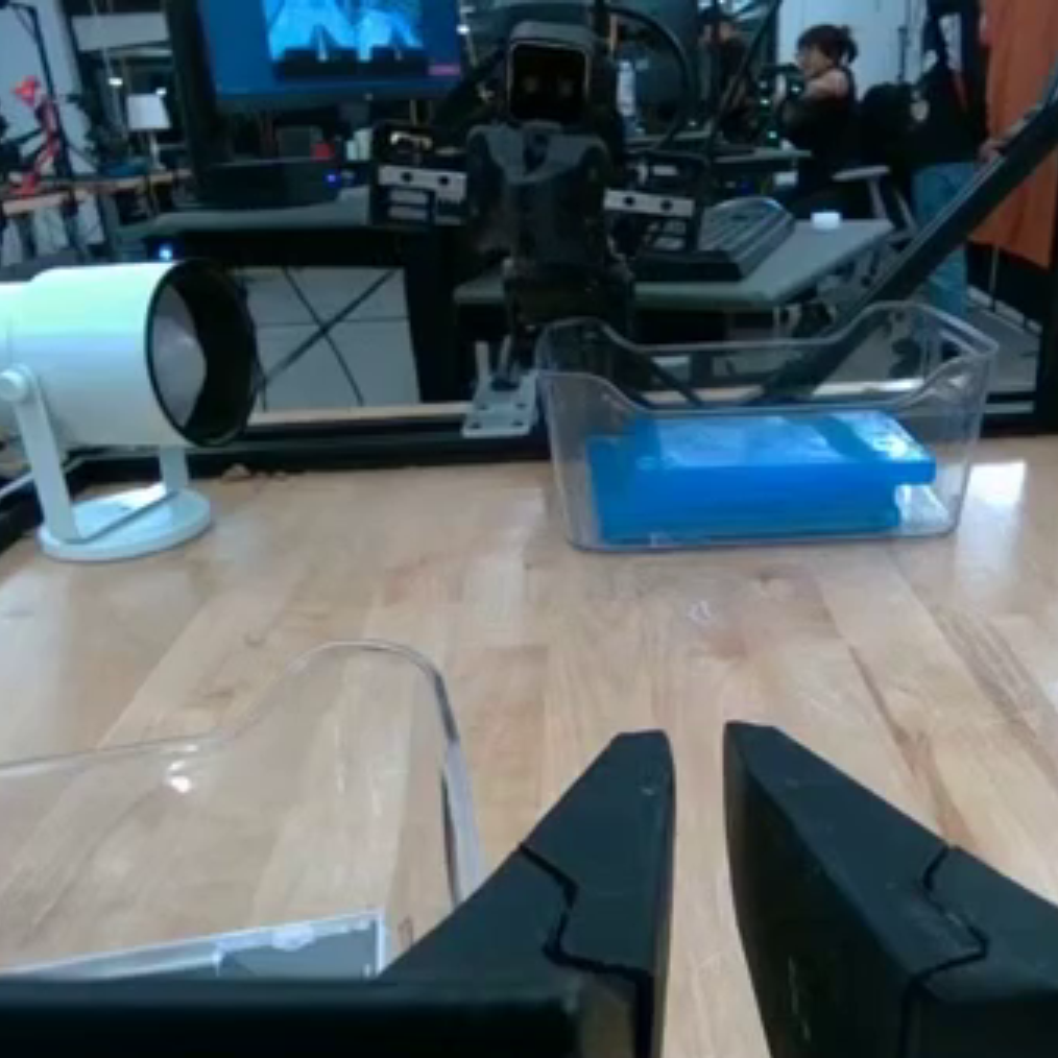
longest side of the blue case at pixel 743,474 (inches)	7.9
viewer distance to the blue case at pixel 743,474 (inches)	23.3
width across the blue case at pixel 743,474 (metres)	0.073
